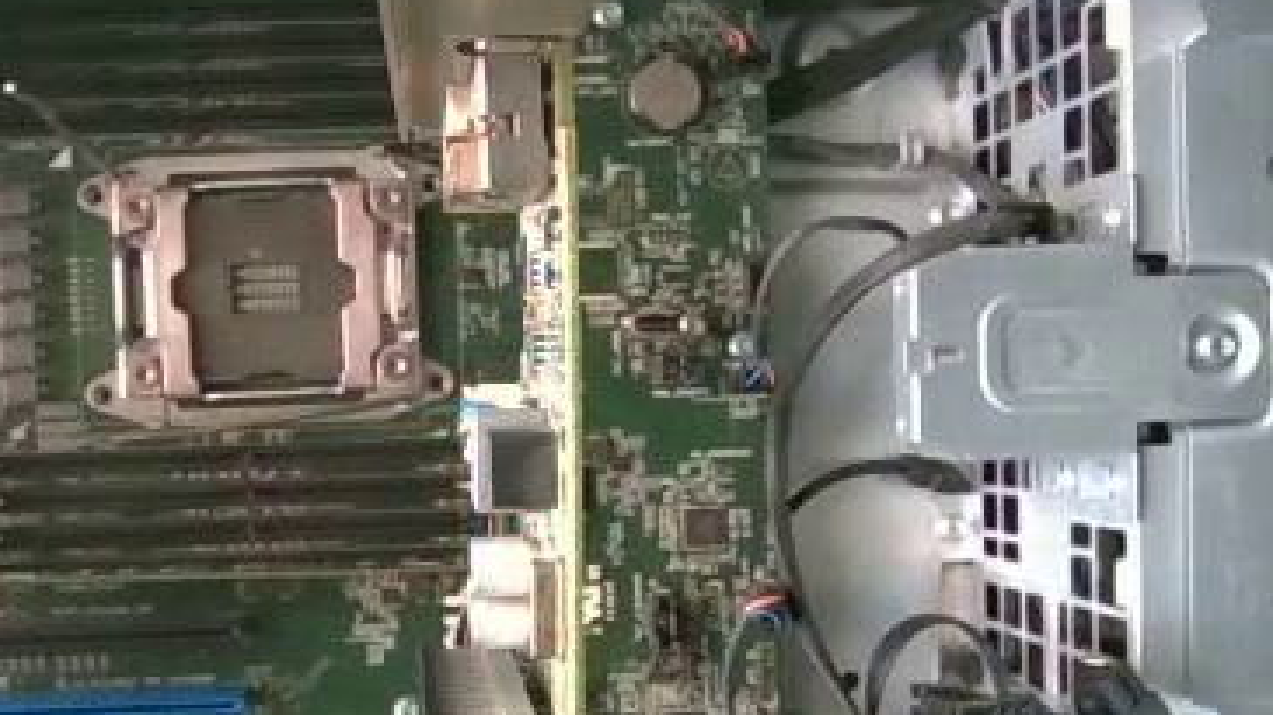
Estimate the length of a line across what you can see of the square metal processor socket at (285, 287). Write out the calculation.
Real size: about 8.3 cm
Edge pixels: (116, 294), (416, 283)
Apparent size = sqrt((416 - 116)^2 + (294 - 283)^2) = 300 px
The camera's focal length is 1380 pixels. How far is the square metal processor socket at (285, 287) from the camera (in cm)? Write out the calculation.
Depth = focal length * real size / apparent size = 1380 * 8.3 / 300 = 38.2 cm
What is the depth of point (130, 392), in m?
0.381
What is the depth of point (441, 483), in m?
0.386
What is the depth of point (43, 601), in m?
0.387
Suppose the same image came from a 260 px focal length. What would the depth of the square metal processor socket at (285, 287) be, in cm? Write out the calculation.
Depth = focal length * real size / apparent size = 260 * 8.3 / 300 = 7.2 cm
